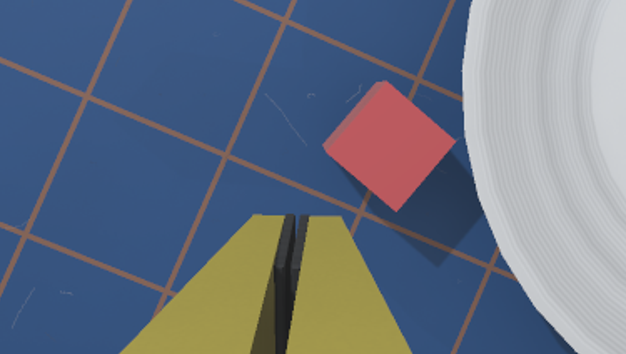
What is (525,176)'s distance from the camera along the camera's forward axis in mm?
218

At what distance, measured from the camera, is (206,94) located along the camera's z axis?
0.228 metres

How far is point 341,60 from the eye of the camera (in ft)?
0.747

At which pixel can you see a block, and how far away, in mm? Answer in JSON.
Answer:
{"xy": [388, 144], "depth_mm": 205}

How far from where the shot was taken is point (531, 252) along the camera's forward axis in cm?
21.8

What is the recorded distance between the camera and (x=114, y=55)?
0.741 ft

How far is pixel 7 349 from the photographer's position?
0.236m

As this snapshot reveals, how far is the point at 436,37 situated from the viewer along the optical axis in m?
0.227

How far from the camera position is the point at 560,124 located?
0.223 meters
